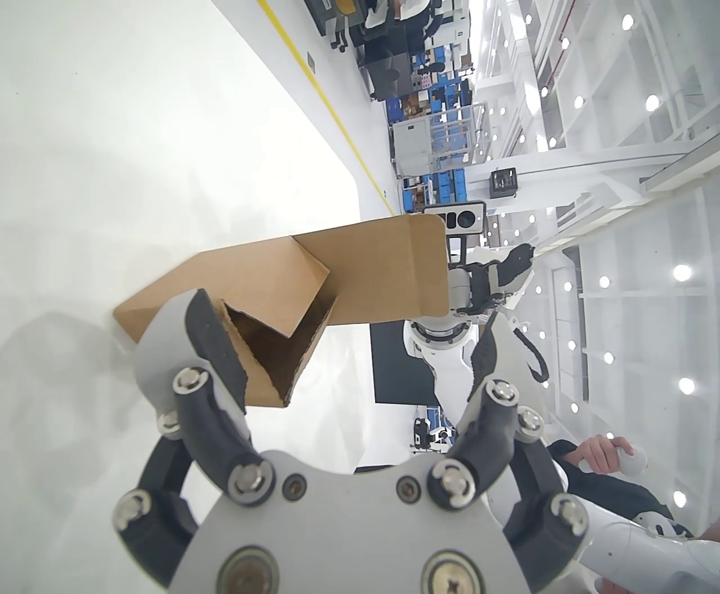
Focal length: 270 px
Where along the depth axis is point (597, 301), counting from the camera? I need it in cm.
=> 532.6 centimeters
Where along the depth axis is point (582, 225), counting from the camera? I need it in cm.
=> 521.1 centimeters
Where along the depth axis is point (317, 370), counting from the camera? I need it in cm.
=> 37.8 centimeters
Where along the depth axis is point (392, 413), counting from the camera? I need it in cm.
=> 417.8 centimeters
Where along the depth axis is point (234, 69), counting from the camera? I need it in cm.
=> 25.7 centimeters
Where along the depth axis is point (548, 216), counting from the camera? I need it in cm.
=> 626.0 centimeters
